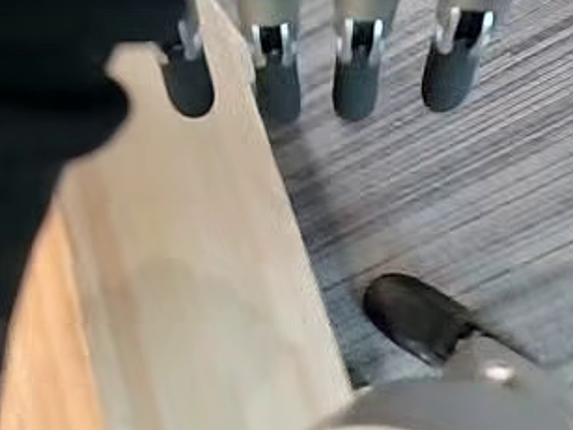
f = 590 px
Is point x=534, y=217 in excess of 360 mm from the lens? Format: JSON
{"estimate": true}
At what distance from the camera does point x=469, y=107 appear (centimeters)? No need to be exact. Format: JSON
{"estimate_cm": 64}
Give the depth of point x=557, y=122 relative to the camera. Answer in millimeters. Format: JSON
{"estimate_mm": 612}
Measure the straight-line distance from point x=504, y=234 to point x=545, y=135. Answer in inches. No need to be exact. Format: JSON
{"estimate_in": 4}
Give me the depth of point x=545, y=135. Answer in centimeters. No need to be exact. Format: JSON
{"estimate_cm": 61}
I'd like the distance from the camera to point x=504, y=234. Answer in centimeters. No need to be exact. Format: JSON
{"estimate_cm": 62}
